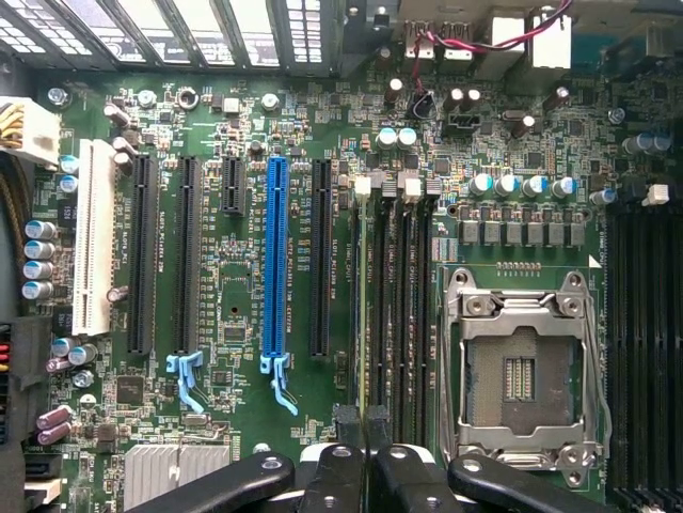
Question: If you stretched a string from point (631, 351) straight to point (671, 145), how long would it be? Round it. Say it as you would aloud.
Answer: Eleven centimetres

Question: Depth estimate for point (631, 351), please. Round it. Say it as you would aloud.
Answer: Twenty centimetres

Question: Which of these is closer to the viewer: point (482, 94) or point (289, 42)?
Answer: Point (289, 42)

